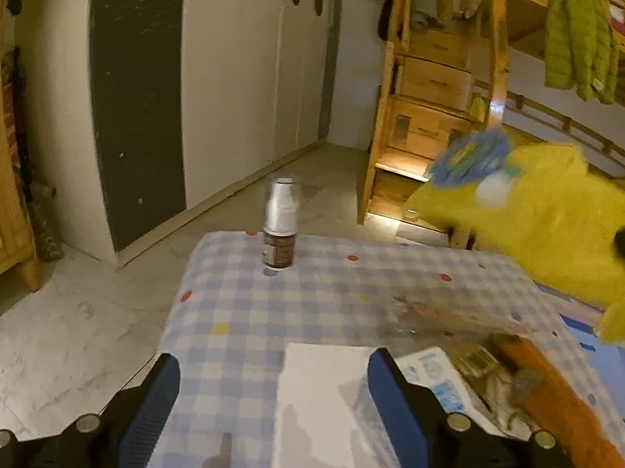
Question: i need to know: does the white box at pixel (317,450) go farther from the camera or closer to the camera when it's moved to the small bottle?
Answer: farther

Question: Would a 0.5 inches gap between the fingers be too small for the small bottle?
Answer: yes

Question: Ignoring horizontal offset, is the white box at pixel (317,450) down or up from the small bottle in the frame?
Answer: down

